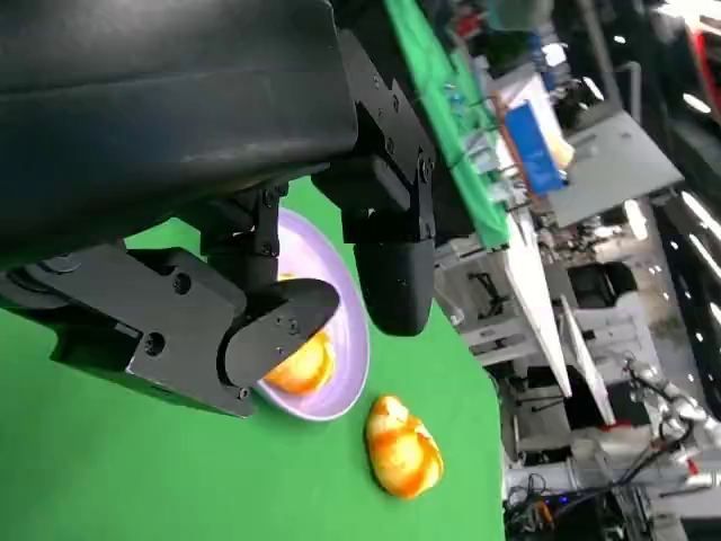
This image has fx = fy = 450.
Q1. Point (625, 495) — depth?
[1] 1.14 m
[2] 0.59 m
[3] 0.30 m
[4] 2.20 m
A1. 4

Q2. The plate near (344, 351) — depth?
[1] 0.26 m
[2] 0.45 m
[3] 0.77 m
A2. 2

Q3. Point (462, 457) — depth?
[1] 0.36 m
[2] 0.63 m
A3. 2

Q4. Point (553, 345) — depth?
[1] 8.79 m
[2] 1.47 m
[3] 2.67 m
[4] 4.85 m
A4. 2

